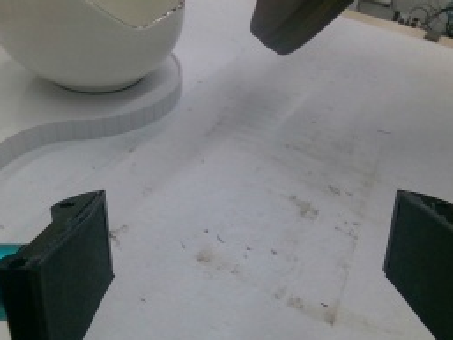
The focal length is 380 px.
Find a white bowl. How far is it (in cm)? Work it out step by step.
Position in the image: (92, 43)
Opposite edges: (0, 44), (173, 44)
Apparent size = 173 - 0 = 173 px
Actual size ≈ 11.1 cm
Depth = focal length · actual size / apparent size = 380 · 11.1 / 173 = 24.4 cm
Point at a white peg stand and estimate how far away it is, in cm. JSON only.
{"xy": [22, 115], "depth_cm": 25.0}
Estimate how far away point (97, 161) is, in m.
0.249
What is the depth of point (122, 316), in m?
0.167
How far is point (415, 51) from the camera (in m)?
0.493
